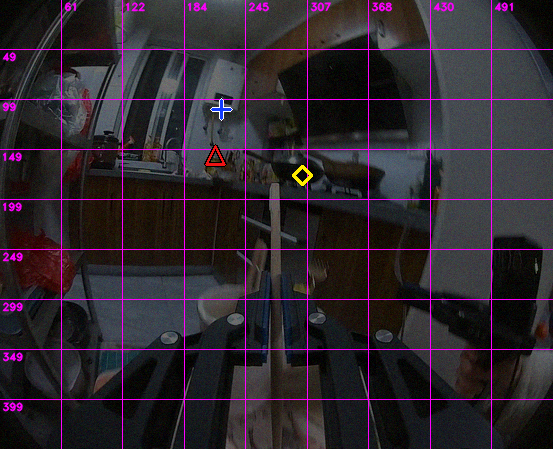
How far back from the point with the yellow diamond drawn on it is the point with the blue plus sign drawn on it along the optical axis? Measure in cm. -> 65.8 cm
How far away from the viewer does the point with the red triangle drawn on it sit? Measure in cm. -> 199.6 cm
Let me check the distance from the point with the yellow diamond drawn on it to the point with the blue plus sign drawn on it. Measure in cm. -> 131.3 cm
